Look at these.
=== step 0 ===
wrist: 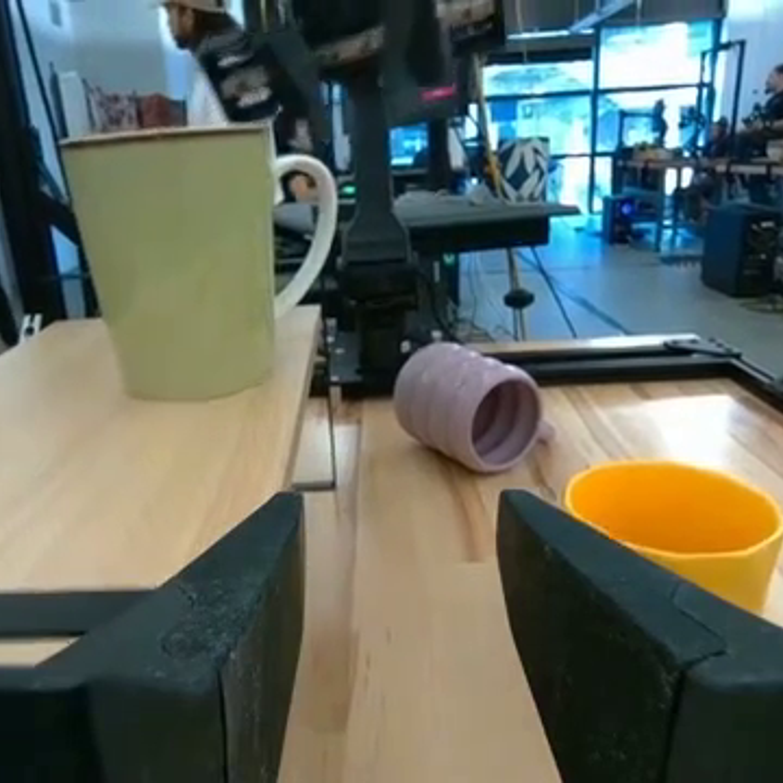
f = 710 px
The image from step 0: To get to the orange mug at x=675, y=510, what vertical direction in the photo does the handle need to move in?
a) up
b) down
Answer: b
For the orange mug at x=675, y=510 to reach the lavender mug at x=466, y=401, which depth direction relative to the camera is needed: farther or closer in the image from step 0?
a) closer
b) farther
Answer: b
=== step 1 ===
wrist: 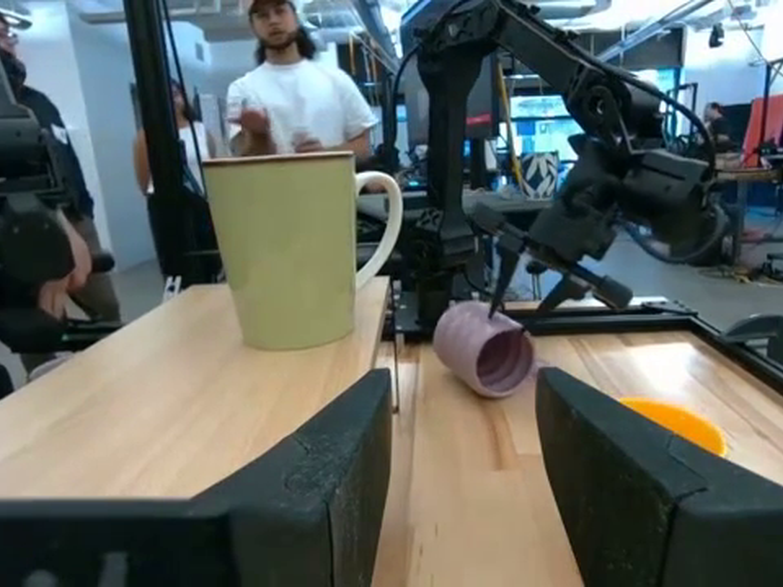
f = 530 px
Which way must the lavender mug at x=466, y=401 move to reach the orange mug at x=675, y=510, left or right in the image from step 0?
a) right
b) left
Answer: a
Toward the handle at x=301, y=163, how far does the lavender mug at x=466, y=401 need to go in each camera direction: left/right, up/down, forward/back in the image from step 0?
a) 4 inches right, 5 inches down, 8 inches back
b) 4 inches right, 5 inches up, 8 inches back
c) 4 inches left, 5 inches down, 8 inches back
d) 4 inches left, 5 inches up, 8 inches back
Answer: d
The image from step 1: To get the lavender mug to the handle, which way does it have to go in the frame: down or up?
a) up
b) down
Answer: a
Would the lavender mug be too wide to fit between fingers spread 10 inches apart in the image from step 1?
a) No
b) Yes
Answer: a
